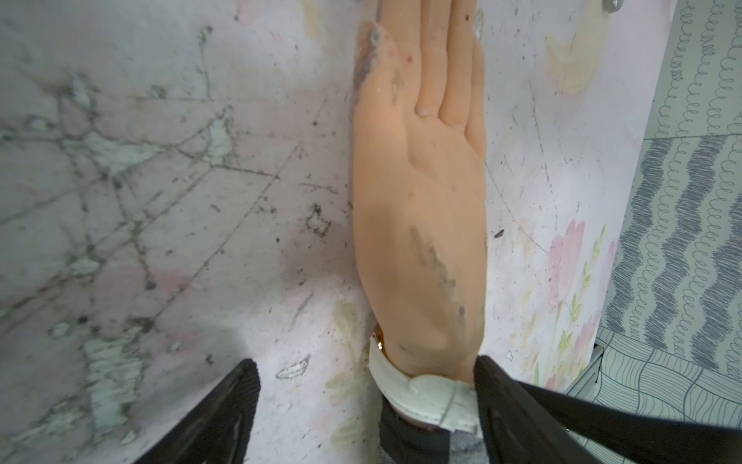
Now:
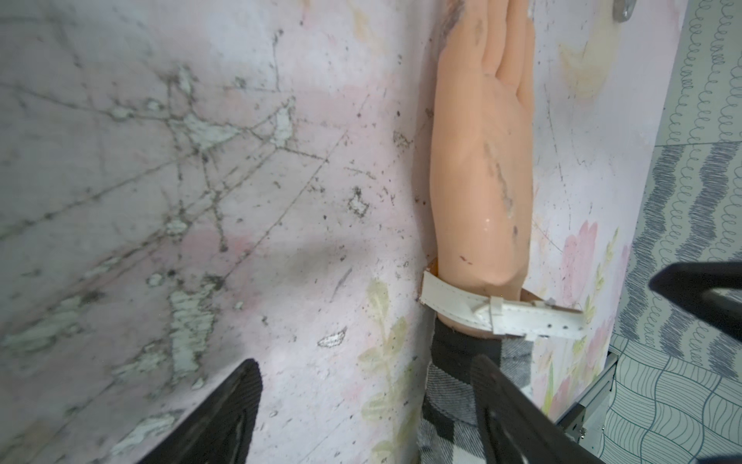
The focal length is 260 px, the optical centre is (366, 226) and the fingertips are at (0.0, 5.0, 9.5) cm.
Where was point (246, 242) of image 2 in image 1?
[180, 276]
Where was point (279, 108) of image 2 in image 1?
[213, 120]
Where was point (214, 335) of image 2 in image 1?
[146, 382]
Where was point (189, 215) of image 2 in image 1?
[100, 252]
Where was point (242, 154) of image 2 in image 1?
[168, 176]
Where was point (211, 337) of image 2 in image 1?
[141, 385]
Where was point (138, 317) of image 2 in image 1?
[40, 375]
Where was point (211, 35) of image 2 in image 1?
[115, 36]
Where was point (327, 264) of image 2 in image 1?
[283, 291]
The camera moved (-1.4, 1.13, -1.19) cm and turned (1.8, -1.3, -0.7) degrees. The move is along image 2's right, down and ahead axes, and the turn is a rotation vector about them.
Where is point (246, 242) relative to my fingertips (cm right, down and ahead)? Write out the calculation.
Same point in image 1: (180, 276)
Lens distortion: small
With the camera's turn undone = (180, 276) rotated by (-1.8, 1.3, 0.7) degrees = (187, 281)
Parallax in x = 187 - 246 = -59 px
Pixels from centre = 187 - 366 = -179 px
Depth = (focal length * move right - pixels from centre * move ahead) / parallax = (260 * (-1.4) - (-179) * (-1.19)) / (-59) = (-364 - 213.01) / (-59) = -577.01 / (-59) = 9.8 cm
Right of the camera = (x - centre x) * depth / focal length = (246 - 366) * 9.8 / 260 = -4.5 cm
Down from the camera = (y - centre y) * depth / focal length = (242 - 226) * 9.8 / 260 = 0.6 cm
Offset = (right, down, depth) - fingertips = (-4.5, 0.6, 9.8) - (0.0, 5.0, 9.5) = (-4.5, -4.4, 0.3) cm
Would closing now pinch that exact spot? no
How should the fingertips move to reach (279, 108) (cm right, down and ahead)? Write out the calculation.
Same point in image 1: (213, 120)
Lens distortion: small
With the camera's turn undone = (213, 120) rotated by (-1.8, 1.3, 0.7) degrees = (224, 129)
Parallax in x = 224 - 279 = -55 px
Pixels from centre = 224 - 366 = -142 px
Depth = (focal length * move right - pixels from centre * move ahead) / parallax = (260 * (-1.4) - (-142) * (-1.19)) / (-55) = (-364 - 168.98) / (-55) = -532.98 / (-55) = 9.7 cm
Right of the camera ≈ -3.2 cm
Down from the camera ≈ -4.1 cm
Offset = (right, down, depth) - fingertips = (-3.2, -4.1, 9.7) - (0.0, 5.0, 9.5) = (-3.2, -9.1, 0.2) cm
Would closing now pinch that exact spot? no
